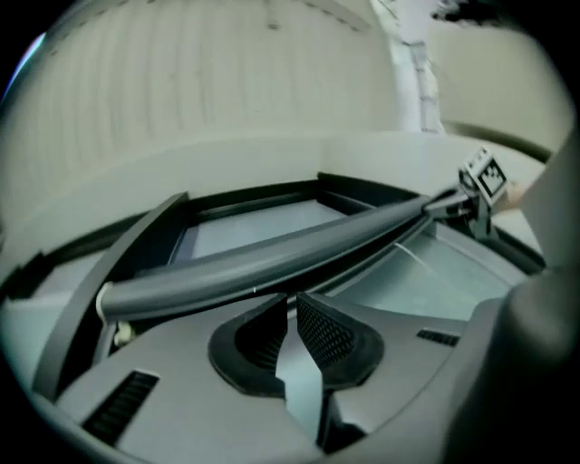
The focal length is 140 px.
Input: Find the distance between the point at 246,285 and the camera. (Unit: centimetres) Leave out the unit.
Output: 13.3
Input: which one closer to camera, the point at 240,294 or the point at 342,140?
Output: point at 240,294
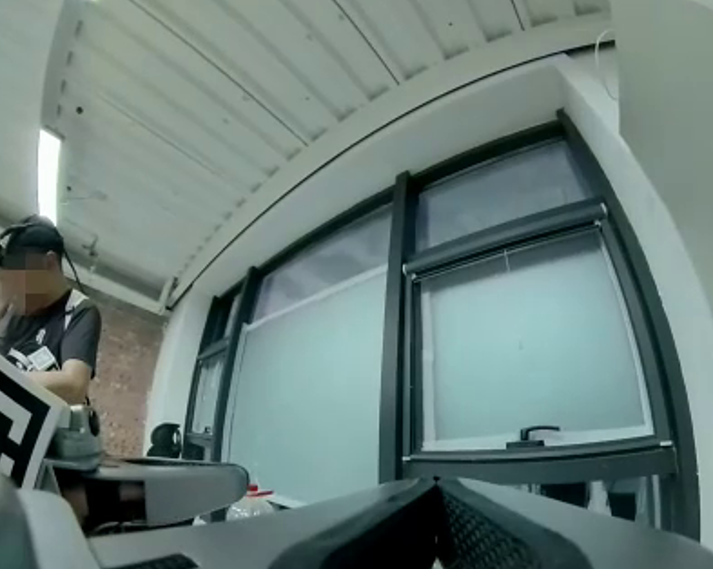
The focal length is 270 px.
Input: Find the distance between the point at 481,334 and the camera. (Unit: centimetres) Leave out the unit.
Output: 91.3
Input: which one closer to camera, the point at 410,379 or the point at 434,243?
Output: point at 410,379
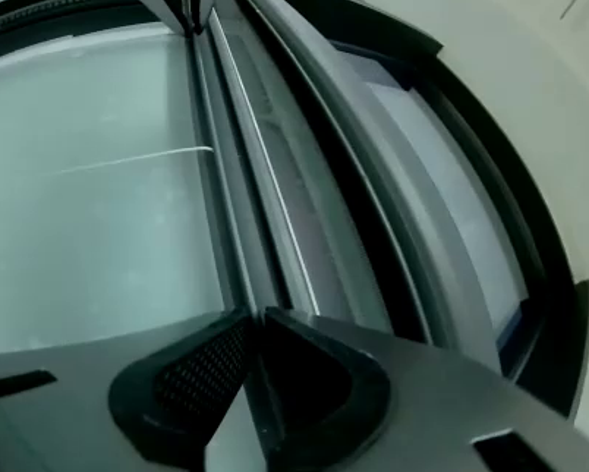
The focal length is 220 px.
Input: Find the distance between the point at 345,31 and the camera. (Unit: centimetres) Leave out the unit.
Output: 44.6
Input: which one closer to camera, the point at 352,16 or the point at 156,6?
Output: point at 156,6
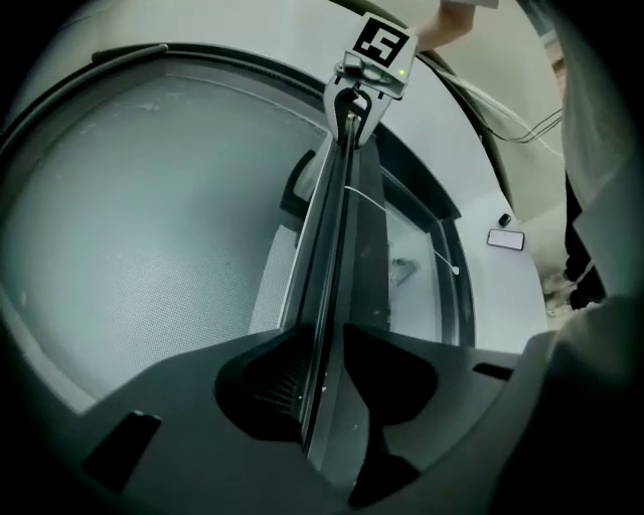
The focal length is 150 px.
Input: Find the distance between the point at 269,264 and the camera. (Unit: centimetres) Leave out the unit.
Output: 19.3
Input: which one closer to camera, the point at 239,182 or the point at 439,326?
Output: point at 239,182
